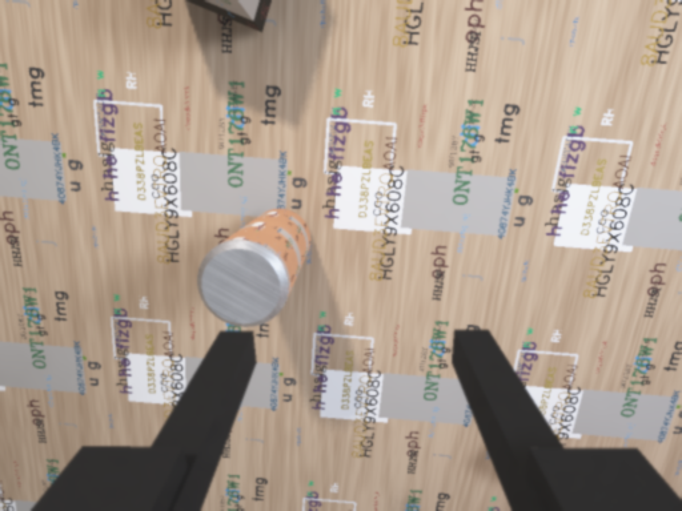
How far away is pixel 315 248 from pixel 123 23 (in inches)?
9.26

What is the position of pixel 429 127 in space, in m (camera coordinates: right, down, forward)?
(0.073, -0.106, 0.327)

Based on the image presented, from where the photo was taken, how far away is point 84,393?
0.401m

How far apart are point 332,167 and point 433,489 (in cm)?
34.9

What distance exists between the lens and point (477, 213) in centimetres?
34.4

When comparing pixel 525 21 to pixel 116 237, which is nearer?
pixel 525 21

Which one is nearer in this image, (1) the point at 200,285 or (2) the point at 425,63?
(1) the point at 200,285

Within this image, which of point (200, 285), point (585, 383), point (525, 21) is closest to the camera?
point (200, 285)

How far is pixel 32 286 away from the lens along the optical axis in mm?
373

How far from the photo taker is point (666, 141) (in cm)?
32.5

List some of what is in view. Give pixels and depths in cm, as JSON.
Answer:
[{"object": "can", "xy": [255, 269], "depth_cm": 22.2}]

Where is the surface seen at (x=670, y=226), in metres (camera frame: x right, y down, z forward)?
(0.285, -0.025, 0.342)

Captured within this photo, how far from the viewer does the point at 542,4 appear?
0.302 meters

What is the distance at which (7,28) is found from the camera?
31.7 centimetres

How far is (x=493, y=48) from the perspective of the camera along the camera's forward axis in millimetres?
311

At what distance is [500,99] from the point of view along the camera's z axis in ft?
1.049

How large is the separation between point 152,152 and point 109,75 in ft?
0.220

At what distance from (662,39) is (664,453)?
1.269ft
